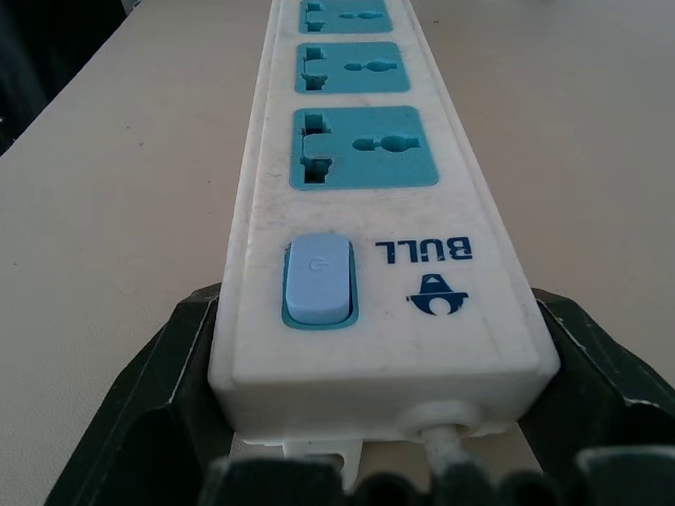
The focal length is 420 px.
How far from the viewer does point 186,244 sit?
0.133 m

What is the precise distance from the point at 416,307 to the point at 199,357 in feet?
0.118

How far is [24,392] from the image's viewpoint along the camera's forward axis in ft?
0.331

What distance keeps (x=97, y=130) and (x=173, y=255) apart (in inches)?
3.23

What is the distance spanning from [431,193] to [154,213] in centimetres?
9.8

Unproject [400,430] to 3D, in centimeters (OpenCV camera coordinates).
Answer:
(1.2, 3.1, 7.3)

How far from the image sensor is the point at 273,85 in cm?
11.6

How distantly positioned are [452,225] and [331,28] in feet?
0.304

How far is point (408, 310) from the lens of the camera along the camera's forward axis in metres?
0.068

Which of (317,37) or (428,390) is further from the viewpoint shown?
(317,37)

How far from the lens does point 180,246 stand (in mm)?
133

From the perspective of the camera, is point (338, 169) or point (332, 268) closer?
point (332, 268)

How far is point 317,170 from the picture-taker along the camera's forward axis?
95mm

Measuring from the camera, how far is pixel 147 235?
0.442 feet

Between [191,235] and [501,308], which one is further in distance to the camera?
[191,235]

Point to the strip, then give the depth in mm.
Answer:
(363, 242), 77 mm

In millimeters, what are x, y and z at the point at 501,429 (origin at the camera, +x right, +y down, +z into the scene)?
(31, 33, 76)

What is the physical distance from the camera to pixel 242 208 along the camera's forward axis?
85 mm
